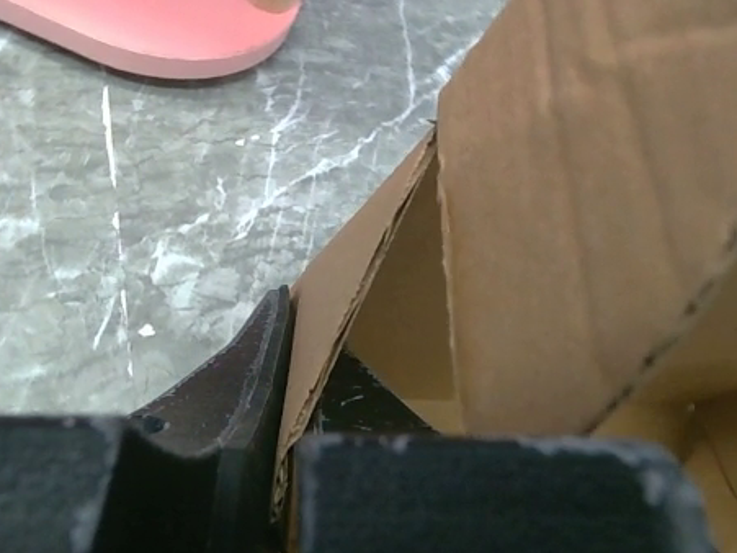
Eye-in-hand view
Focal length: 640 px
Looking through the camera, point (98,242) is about 11 in away.
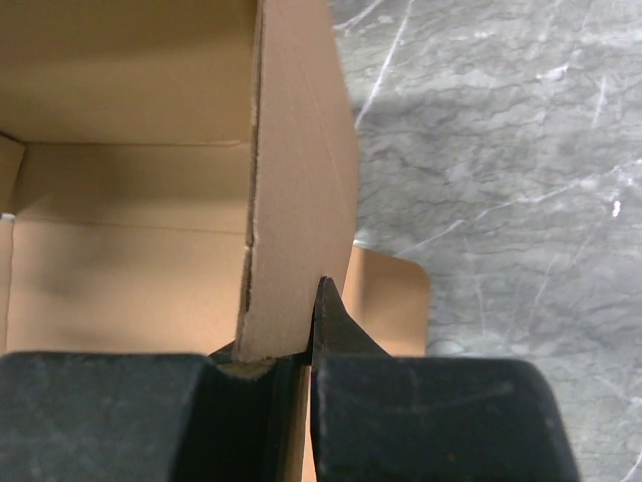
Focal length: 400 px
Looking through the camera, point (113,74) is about 7 in away.
